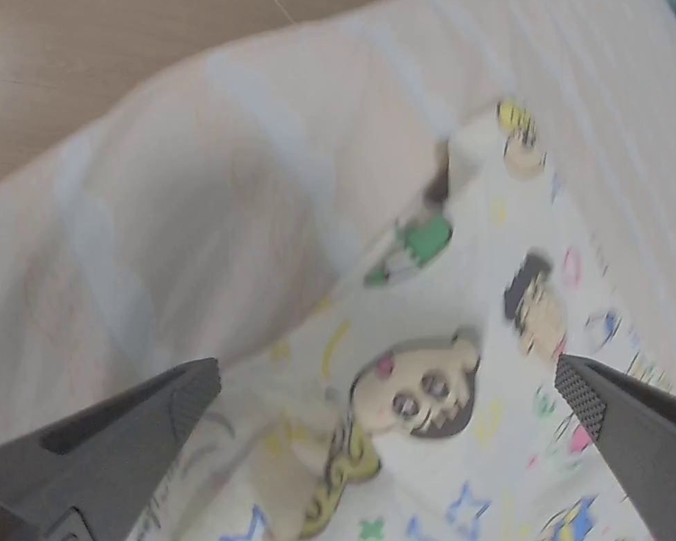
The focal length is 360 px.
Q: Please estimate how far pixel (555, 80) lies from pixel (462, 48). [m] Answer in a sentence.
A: The actual distance between pixel (555, 80) and pixel (462, 48) is close to 0.100 m.
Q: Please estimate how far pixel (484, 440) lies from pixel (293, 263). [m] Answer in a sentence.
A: The actual distance between pixel (484, 440) and pixel (293, 263) is close to 0.118 m.
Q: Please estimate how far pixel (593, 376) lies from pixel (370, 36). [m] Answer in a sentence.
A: The actual distance between pixel (593, 376) and pixel (370, 36) is close to 0.176 m.
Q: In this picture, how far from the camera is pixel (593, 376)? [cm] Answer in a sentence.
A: The range from the camera to pixel (593, 376) is 7.4 cm.
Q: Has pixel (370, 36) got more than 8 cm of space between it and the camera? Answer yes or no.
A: Yes
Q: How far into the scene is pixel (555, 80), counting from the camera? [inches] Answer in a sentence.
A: Pixel (555, 80) is at a depth of 8.5 in.
